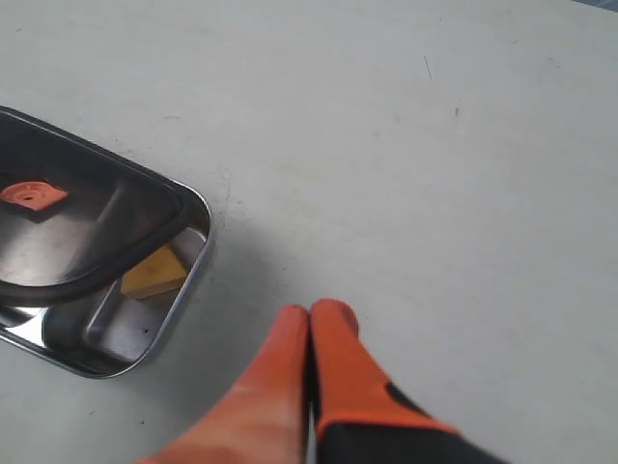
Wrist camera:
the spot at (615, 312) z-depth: 39.7 cm
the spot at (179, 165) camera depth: 45.0 cm
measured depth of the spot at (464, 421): 36.6 cm
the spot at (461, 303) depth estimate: 40.1 cm
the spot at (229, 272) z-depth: 41.1 cm
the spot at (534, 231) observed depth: 42.5 cm
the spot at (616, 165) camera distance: 44.9 cm
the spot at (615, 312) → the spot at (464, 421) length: 15.8 cm
